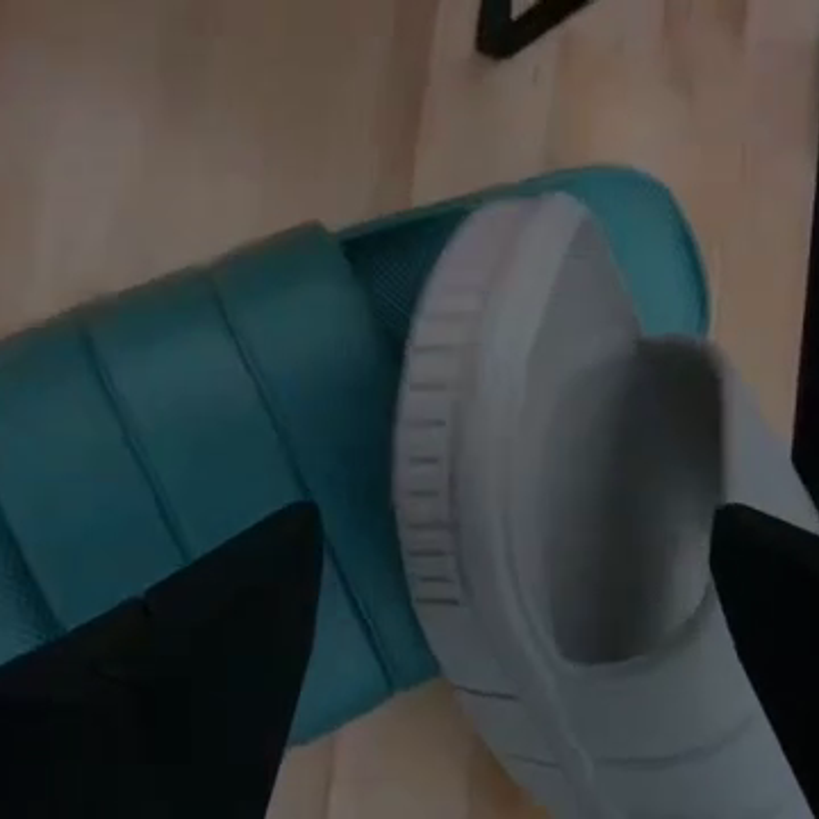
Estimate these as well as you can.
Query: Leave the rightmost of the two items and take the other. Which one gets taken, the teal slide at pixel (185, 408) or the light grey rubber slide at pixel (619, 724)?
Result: the teal slide
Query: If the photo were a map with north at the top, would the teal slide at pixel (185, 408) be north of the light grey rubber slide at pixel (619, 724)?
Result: yes
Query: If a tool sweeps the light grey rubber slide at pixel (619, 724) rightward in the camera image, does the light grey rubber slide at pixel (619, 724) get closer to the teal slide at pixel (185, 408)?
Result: no
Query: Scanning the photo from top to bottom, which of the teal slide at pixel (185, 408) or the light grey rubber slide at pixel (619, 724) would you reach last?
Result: the light grey rubber slide
